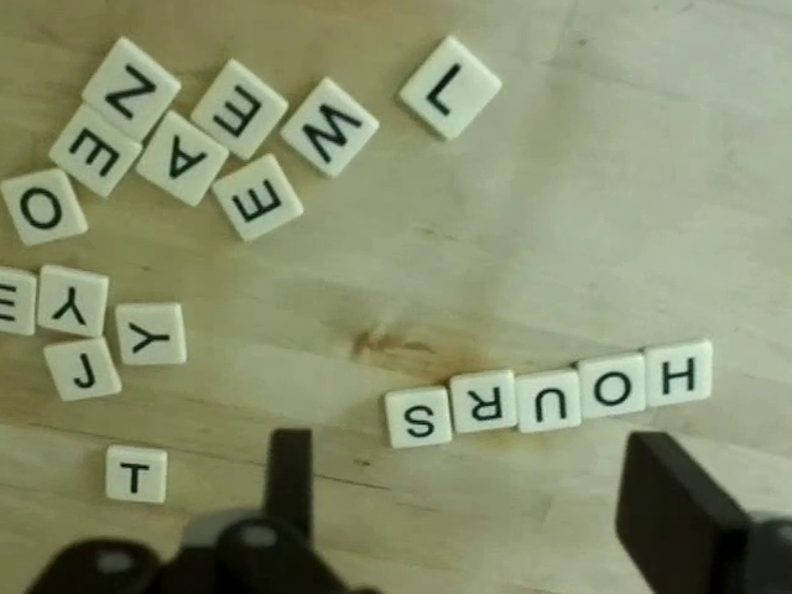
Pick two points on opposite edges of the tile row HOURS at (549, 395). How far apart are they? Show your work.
Actual size ~ 9.4 cm
Endpoints: (386, 419), (712, 372)
Apparent size = sqrt((712 - 386)**2 + (419 - 372)**2) = 329 px
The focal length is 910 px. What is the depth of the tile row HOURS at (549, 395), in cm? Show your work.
Depth = focal length * actual size / apparent size = 910 * 9.4 / 329 = 26.0 cm
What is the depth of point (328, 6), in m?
0.22
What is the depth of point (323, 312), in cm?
25.8
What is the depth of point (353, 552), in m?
0.30
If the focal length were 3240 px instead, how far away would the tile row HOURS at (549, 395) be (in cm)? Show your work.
Depth = focal length * actual size / apparent size = 3240 * 9.4 / 329 = 92.6 cm
